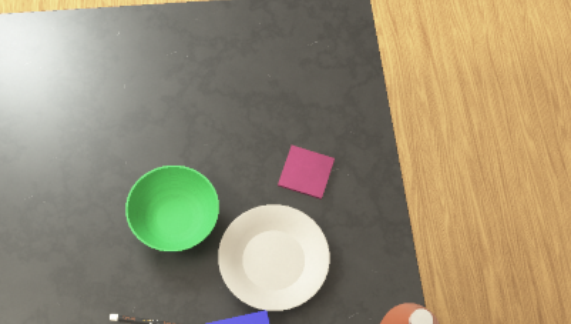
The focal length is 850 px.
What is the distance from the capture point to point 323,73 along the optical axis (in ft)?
5.320

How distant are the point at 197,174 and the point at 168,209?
81mm

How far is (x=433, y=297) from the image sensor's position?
232.5 centimetres

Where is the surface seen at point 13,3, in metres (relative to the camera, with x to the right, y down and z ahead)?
(-0.825, -0.477, 2.652)

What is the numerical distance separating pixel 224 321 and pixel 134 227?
0.222m

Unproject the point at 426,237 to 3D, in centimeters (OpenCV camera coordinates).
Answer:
(39.9, 21.4, 239.7)

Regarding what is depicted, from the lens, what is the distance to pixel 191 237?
1.463 m

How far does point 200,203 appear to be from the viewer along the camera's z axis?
1490 mm

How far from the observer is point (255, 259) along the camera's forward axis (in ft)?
4.787

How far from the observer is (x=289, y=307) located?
140.6 cm

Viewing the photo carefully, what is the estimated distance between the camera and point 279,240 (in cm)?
147.5

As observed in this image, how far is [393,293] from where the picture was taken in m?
1.449

